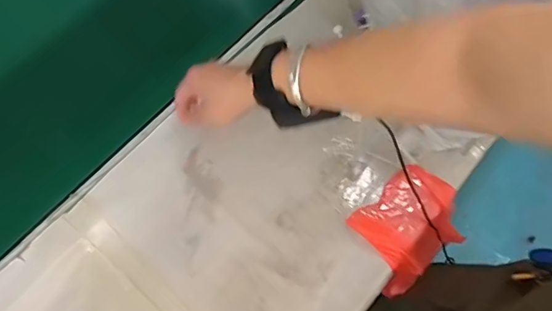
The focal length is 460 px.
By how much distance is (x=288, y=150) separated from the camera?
0.59 m

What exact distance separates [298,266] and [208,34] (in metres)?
0.43

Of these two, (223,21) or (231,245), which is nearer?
(231,245)

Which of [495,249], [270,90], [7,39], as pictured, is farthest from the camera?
[495,249]

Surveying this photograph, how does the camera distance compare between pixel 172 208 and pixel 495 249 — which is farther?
pixel 495 249

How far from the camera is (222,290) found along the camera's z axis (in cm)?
54.6

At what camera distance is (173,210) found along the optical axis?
0.57 metres

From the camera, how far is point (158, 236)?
561mm

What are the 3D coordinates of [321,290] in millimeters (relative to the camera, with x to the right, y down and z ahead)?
(54, 157, 545)

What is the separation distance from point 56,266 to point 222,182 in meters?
0.21

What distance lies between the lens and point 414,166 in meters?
0.59

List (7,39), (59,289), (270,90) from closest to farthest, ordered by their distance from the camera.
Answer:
(270,90)
(59,289)
(7,39)

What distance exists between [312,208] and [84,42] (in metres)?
0.46

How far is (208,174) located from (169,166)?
50 millimetres

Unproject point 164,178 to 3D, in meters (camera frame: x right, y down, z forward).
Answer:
(-0.137, 0.027, 0.577)

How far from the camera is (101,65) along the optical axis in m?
0.75

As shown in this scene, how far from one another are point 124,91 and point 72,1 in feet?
0.52

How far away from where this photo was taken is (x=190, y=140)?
1.912ft

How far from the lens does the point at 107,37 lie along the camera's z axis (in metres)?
0.75

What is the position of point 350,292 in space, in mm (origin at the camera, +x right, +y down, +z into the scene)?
(87, 159, 543)

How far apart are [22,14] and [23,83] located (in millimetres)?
104

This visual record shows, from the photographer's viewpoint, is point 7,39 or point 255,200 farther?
point 7,39

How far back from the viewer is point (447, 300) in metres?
0.65
